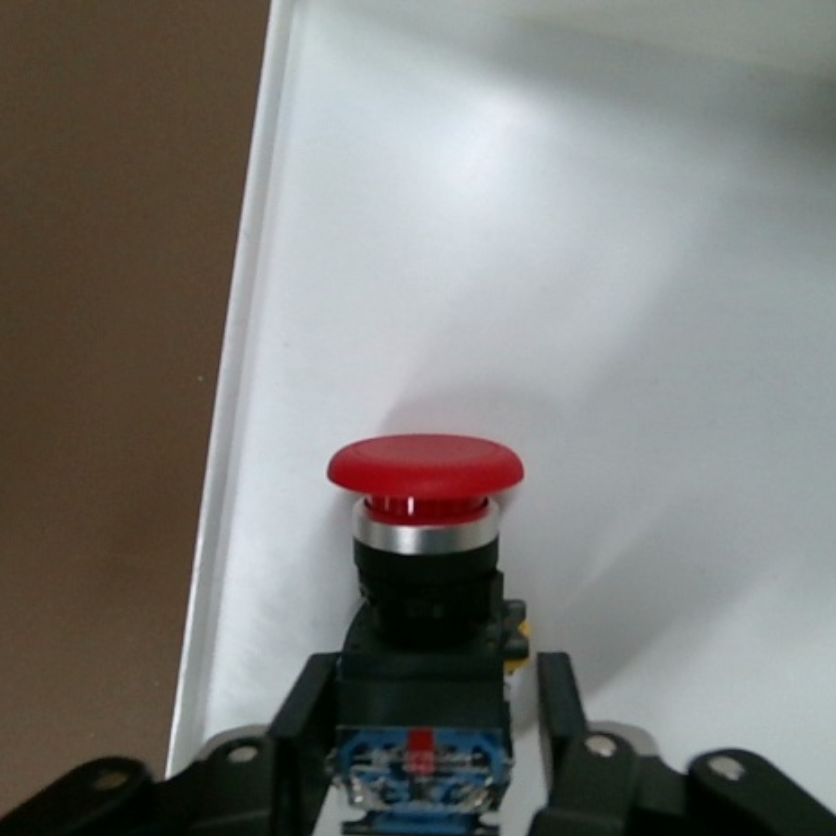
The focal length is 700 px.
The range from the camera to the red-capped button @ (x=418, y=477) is 13.3 cm.
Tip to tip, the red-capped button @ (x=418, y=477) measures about 3.8 cm.
